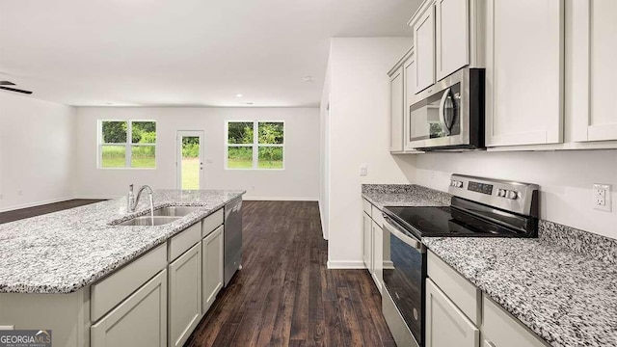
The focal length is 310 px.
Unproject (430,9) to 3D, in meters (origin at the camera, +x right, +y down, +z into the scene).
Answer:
(0.80, -1.07, 1.99)

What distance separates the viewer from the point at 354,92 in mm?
3414

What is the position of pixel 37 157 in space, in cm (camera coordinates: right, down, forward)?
(-670, -39, 753)

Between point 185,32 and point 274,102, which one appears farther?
point 274,102

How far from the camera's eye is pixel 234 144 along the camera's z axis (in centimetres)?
888

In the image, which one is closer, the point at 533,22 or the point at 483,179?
the point at 533,22

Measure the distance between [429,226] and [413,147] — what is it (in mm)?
937

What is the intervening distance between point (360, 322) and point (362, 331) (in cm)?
11

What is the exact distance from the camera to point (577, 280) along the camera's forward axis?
994mm

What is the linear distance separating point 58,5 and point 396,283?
3827mm

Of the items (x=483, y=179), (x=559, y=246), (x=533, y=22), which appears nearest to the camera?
(x=533, y=22)

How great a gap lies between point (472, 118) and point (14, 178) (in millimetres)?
9285

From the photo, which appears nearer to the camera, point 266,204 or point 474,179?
point 474,179

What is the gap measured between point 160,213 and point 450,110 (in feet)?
7.61

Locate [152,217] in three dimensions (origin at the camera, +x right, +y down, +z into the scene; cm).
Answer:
(-117, 33, 230)

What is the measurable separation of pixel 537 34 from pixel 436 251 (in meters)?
0.95

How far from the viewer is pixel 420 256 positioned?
1550mm

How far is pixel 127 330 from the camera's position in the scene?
1290 mm

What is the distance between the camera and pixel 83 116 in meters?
8.84

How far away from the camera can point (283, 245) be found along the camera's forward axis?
4402 millimetres

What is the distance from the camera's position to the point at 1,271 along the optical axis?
1.06 m

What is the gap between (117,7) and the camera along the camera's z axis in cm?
290

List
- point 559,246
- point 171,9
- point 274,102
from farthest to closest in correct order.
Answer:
point 274,102 > point 171,9 > point 559,246
